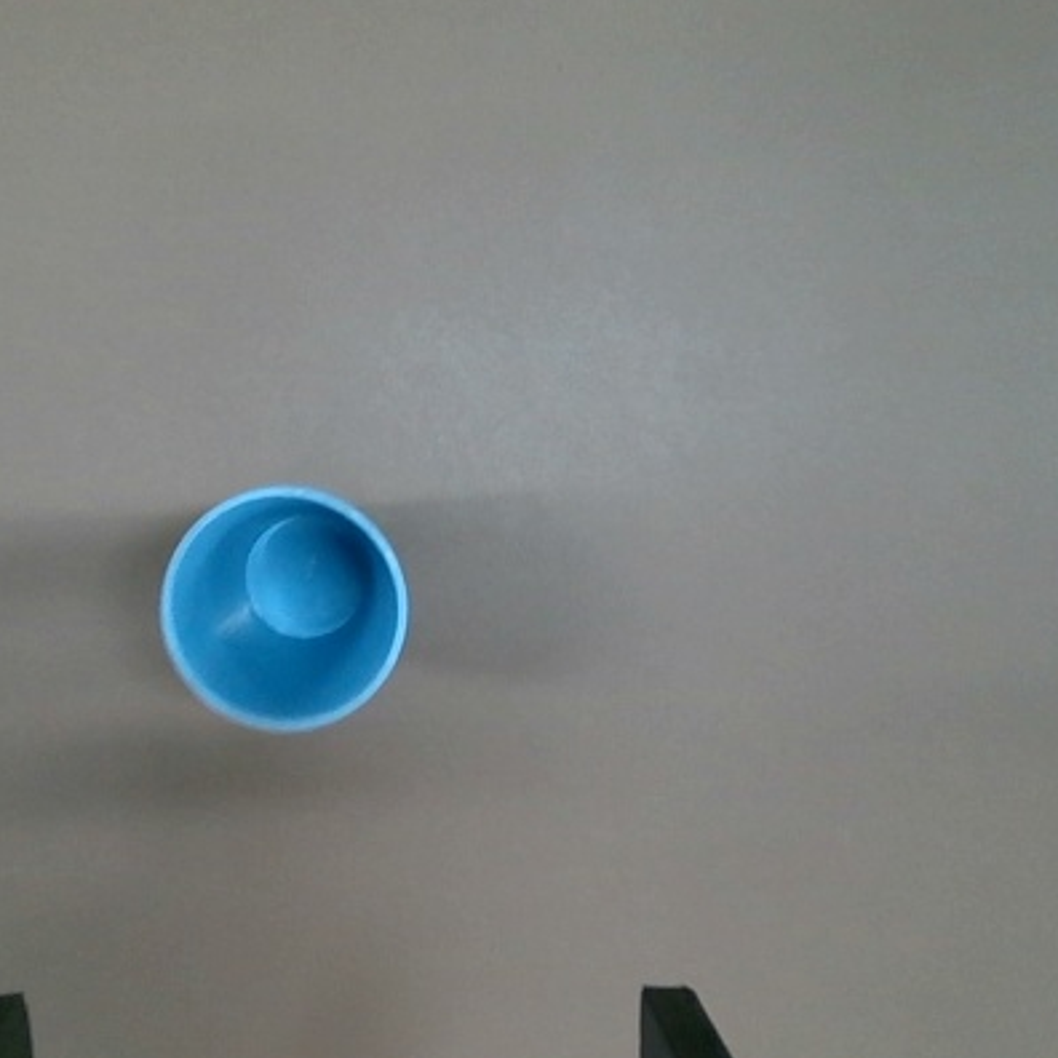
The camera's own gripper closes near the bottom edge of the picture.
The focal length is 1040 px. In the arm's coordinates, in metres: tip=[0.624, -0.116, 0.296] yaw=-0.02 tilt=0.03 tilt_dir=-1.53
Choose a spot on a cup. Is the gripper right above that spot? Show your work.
Cup: at (281, 594)
Where the gripper would land: (372, 672)
Gap right in the picture ≈ -0.038 m
Gap up in the picture ≈ 0.036 m
Picture right, in the arm's axes = (cos(yaw), sin(yaw)) = (cos(-0.02), sin(-0.02)) = (1.000, -0.020)
Picture up, in the arm's axes = (-sin(yaw), cos(yaw)) = (0.020, 1.000)
Move = gap right × picture right + gap up × picture up = -0.038 × (1.000, -0.020) + 0.036 × (0.020, 1.000) = (-0.037, 0.037) m
Target = tip + move = (0.624, -0.116) + (-0.037, 0.037) = (0.587, -0.079) m
Length of the move = √((-0.037)² + 0.037²) = 0.052 m
Lined up (within 0.02 m)? 0.052 ≥ 0.02, so no
